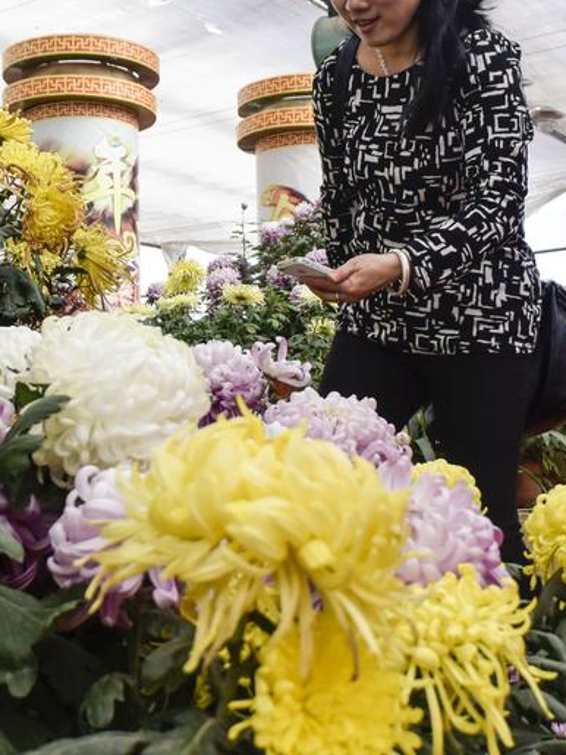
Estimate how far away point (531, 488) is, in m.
3.484
